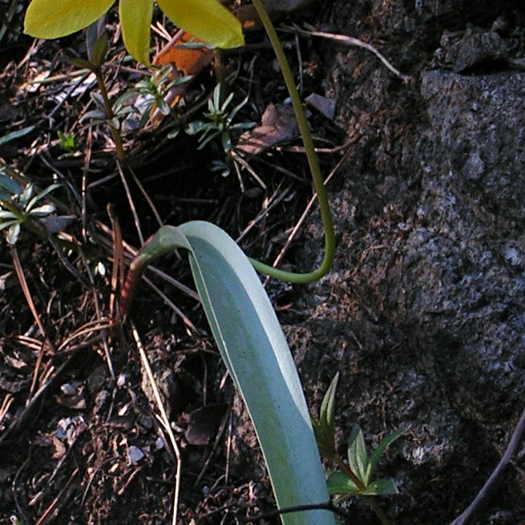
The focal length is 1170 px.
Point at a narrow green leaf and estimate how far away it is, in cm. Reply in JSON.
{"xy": [358, 455], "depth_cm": 30.0}
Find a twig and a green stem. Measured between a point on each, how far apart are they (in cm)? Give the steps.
Twig: at (358, 44), depth ~ 37.4 cm
Green stem: at (304, 136), depth ~ 31.2 cm
Gap in the image plane ~ 3.9 cm
Depth gap = 37.4 - 31.2 = 6.2 cm
Straight-line distance = sqrt(gap in the image plane**2 + depth gap**2) = sqrt(3.9**2 + 6.2**2) = 7.3 cm
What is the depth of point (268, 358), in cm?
29.8
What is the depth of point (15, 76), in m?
0.422
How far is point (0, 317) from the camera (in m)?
0.392
